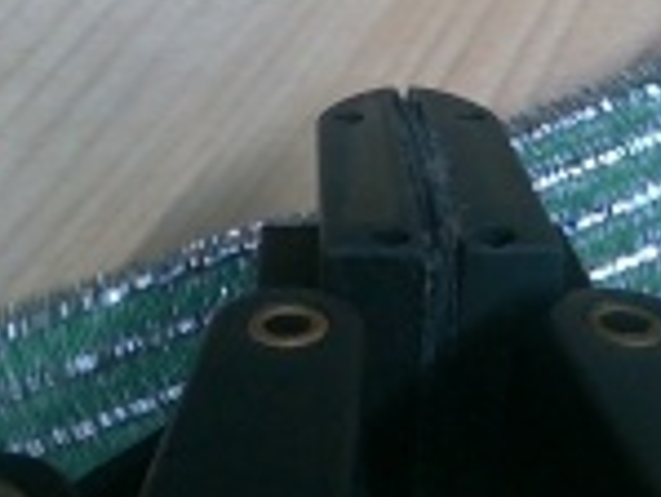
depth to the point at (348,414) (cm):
6.6
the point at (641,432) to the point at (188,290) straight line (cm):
6.4
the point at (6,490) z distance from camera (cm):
6.2
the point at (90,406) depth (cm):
9.6
